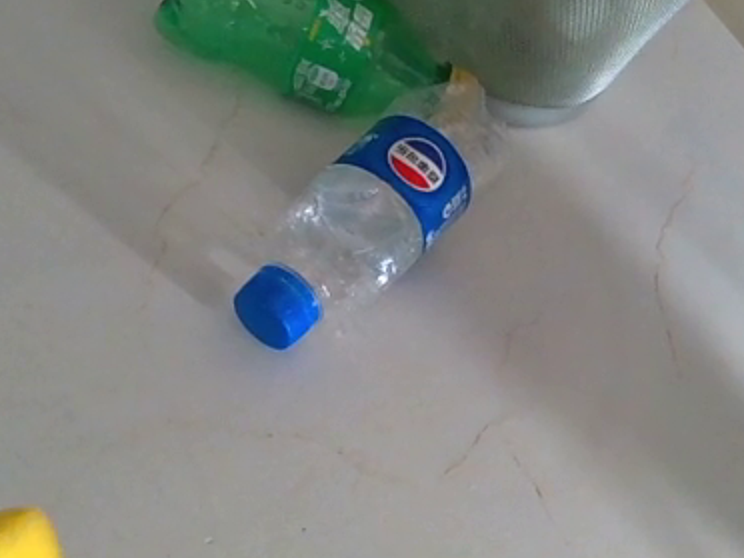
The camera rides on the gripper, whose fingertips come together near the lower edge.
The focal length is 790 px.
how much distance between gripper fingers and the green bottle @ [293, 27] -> The green bottle @ [293, 27] is 12.4 inches away.
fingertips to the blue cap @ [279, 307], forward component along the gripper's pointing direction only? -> 7.4 inches in the pointing direction.
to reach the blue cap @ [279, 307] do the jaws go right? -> no
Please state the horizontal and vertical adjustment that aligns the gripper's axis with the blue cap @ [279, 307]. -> The gripper should go 2.1 inches to the left and 2.9 inches down.
